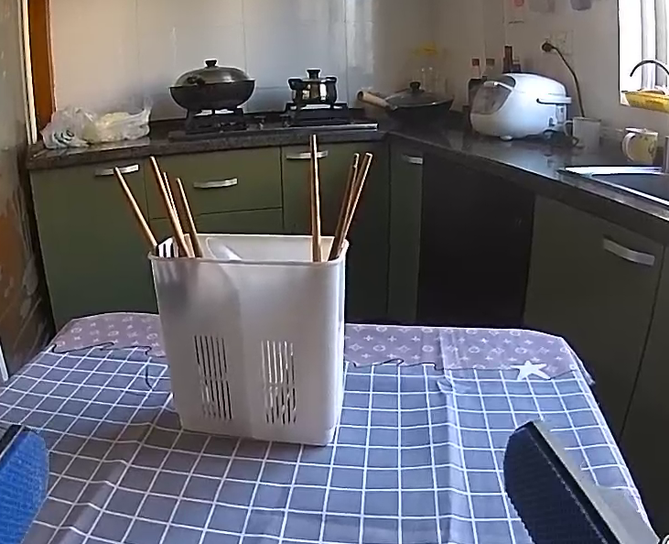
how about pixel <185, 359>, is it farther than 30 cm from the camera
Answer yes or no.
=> yes
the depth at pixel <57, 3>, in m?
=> around 1.994 m
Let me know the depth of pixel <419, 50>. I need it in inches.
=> around 97.6 in
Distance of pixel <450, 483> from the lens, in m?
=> around 0.396 m
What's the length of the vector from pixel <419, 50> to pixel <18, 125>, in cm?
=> around 176.7 cm
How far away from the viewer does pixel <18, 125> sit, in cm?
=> around 169.1 cm
